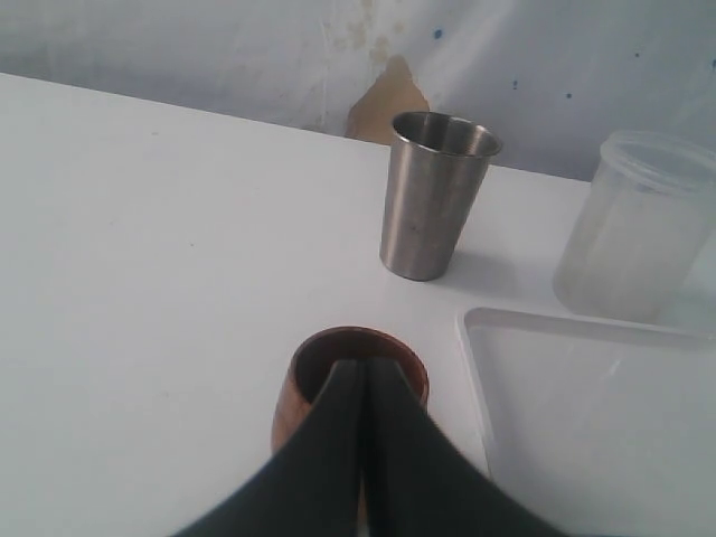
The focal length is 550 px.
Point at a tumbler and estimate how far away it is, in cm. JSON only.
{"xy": [433, 196], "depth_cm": 41.8}
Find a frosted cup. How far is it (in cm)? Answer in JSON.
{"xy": [638, 231], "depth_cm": 41.9}
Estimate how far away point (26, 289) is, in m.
0.390
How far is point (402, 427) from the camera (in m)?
0.086
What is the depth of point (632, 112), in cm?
73.9
